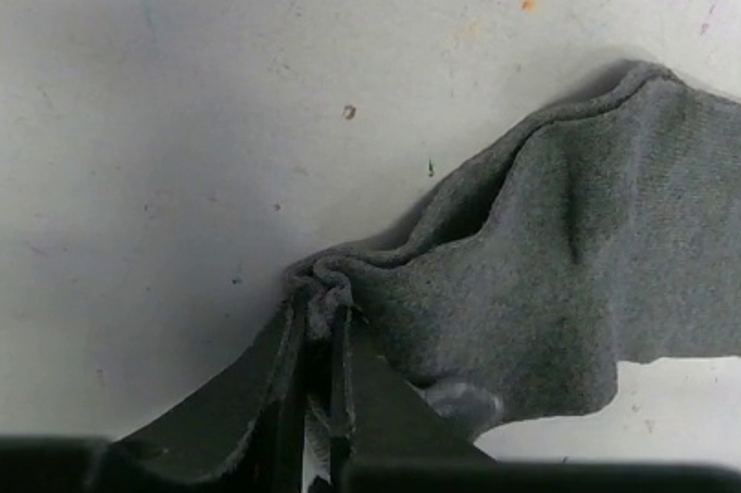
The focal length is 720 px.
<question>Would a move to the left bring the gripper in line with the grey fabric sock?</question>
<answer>No</answer>
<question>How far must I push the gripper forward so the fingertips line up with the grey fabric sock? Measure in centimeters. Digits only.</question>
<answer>4.5</answer>
